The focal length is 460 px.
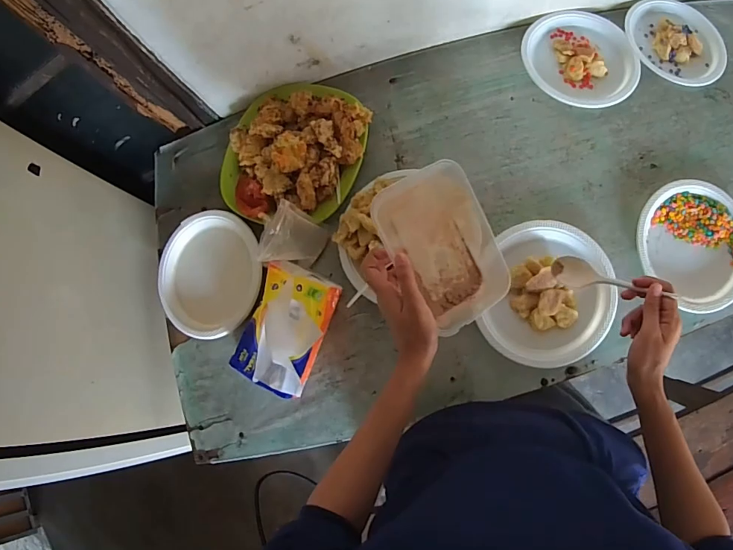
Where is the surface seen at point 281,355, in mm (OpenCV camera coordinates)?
(-118, 108, 610)

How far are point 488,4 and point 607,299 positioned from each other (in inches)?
20.12

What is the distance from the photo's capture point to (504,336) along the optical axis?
616mm

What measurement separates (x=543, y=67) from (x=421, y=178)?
361 mm

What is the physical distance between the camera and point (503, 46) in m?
0.714

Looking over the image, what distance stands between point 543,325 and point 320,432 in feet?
1.203

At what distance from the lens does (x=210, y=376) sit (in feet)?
2.382

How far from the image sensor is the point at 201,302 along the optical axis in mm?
721

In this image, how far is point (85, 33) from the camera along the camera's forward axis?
499 millimetres

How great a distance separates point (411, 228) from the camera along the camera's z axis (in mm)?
513

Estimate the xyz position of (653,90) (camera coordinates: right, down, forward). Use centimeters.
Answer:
(47.8, -31.7, 62.4)

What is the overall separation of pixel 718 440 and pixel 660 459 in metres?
0.581

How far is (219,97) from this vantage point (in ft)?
2.432

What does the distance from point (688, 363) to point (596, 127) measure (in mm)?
1045

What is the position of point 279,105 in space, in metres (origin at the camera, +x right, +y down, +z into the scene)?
(-0.157, -0.282, 0.737)

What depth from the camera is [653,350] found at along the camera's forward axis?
15.00 inches

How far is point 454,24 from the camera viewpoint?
68.0cm

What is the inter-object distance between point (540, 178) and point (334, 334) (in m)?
0.392
